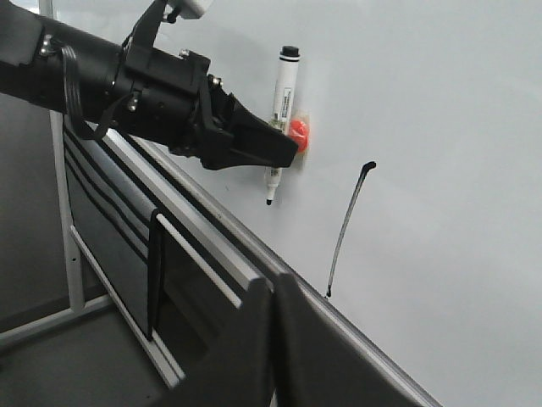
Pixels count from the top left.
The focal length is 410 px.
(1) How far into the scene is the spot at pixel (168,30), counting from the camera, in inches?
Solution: 18 in.
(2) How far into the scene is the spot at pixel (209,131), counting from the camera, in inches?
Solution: 11 in.
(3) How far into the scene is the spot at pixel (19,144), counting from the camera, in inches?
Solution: 36 in.
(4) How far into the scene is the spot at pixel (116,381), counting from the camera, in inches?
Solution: 44 in.
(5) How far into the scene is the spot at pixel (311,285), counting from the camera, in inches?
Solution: 15 in.
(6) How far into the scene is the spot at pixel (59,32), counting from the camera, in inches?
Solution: 10 in.
